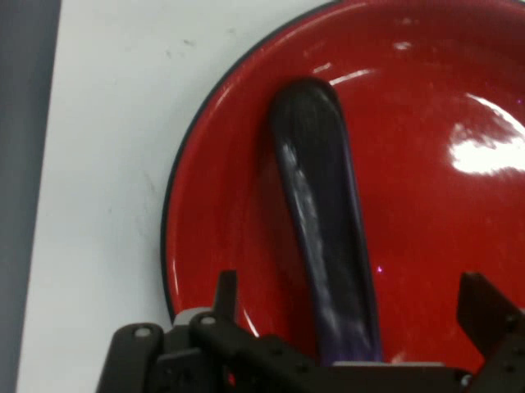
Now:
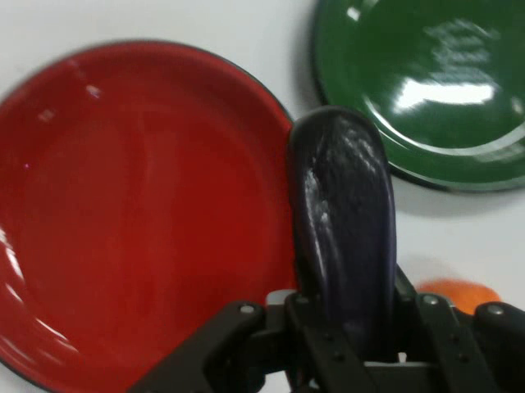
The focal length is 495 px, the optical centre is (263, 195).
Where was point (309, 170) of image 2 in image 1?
moved
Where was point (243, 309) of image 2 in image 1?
on the gripper
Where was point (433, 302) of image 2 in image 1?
on the gripper
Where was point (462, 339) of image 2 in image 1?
on the gripper
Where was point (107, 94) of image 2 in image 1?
[358, 68]
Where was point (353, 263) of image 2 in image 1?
moved
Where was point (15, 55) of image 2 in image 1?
[232, 16]
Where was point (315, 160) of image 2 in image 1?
moved
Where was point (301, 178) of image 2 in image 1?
moved
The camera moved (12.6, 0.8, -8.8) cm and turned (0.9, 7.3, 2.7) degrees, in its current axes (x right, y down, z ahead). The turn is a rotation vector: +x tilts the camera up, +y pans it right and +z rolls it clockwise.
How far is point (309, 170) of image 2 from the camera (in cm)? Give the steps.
Match in image 1: it moved, so can't triangulate
Depth by eye ≈ 15.1 cm
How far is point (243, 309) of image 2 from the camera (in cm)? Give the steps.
Match in image 1: it moves with the camera, so can't triangulate
Depth by eye ≈ 13.4 cm
